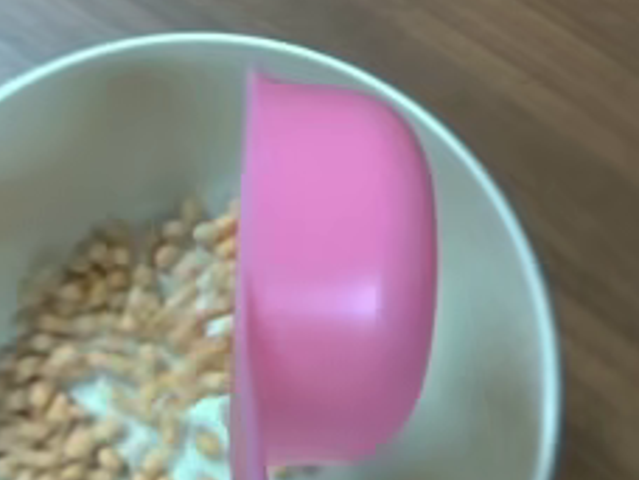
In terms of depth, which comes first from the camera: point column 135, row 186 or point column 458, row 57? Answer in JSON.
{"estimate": "point column 135, row 186"}
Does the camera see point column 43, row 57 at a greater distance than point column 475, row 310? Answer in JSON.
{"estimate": true}
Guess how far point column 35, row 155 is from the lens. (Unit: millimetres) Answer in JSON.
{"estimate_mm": 241}
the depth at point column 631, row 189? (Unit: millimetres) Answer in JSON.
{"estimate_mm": 337}
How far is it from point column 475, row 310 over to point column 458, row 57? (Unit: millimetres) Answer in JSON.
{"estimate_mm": 149}
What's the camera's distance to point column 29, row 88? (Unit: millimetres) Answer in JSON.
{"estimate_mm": 226}
